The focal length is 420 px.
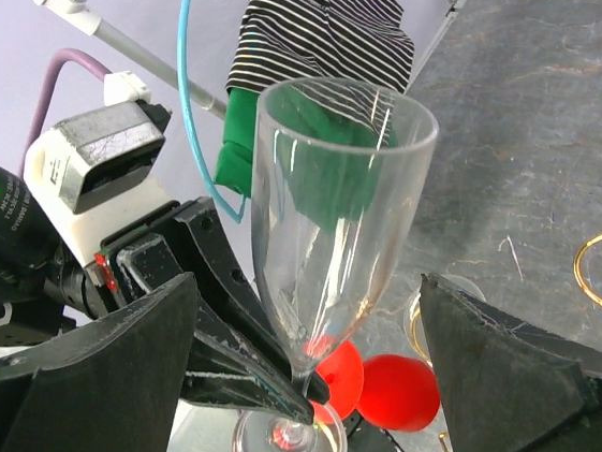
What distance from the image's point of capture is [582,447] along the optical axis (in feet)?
0.202

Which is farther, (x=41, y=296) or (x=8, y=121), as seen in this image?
(x=8, y=121)

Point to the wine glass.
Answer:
(334, 217)

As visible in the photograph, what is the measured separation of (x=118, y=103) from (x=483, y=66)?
698 mm

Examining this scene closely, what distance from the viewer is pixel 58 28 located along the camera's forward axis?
560 mm

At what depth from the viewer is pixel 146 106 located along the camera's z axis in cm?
19.0

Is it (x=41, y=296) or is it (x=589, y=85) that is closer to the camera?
(x=41, y=296)

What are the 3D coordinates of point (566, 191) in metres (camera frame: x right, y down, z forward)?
(0.354, -0.046, 0.547)

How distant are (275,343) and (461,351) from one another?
0.394 feet

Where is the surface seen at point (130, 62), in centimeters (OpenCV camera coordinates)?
(-24.8, -23.7, 61.9)

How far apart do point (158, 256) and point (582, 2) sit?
0.744 metres

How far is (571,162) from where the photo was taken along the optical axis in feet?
1.820

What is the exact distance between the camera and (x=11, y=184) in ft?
0.730

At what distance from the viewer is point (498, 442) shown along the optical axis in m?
0.087

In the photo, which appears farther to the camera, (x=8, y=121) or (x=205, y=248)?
(x=8, y=121)

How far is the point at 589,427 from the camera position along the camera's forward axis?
59 mm

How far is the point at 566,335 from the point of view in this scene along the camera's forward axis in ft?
1.599

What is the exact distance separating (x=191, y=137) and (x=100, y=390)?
36.3 cm
